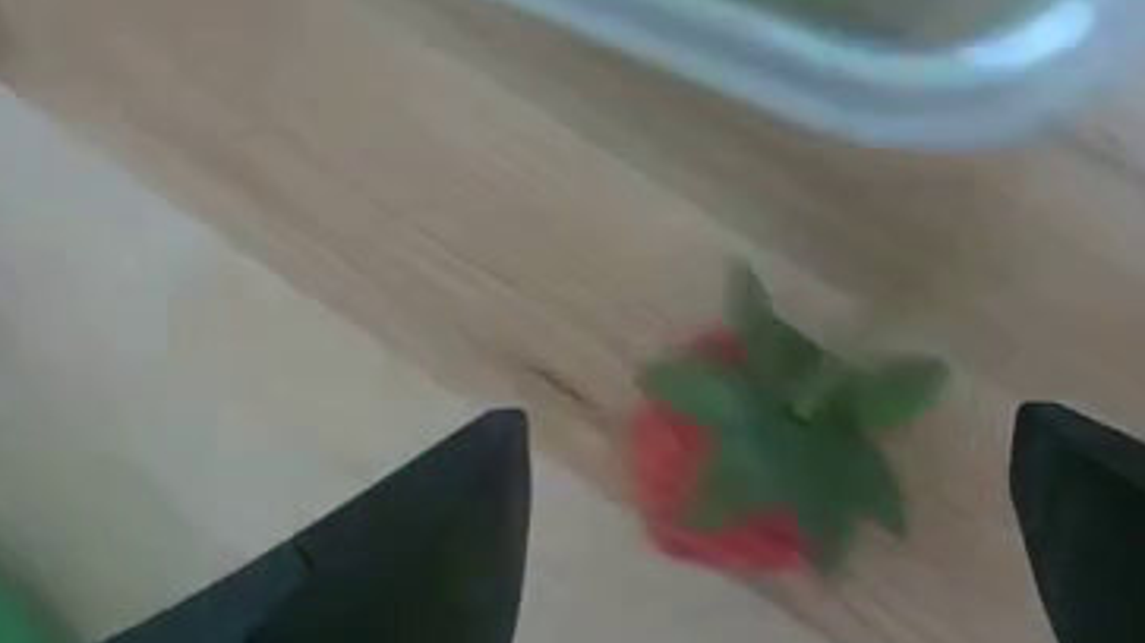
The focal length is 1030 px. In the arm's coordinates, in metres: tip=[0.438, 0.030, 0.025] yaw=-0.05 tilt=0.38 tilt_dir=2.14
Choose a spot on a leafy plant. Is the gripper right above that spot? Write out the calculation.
Leafy plant: at (793, 408)
Spot straight below the gripper: (786, 422)
Gap right in the picture ≈ 0.000 m
Gap up in the picture ≈ 0.001 m
Picture right, in the arm's axes = (cos(yaw), sin(yaw)) = (cos(-0.05), sin(-0.05)) = (0.999, -0.050)
Picture up, in the arm's axes = (-sin(yaw), cos(yaw)) = (0.050, 0.999)
Move = gap right · picture right + gap up · picture up = 0.000 · (0.999, -0.050) + 0.001 · (0.050, 0.999) = (0.000, 0.001) m
Target = tip + move = (0.438, 0.030) + (0.000, 0.001) = (0.438, 0.031) m
Length of the move = √(0.000² + 0.001²) = 0.001 m
Lined up (within 0.02 m)? 0.001 < 0.02, so yes
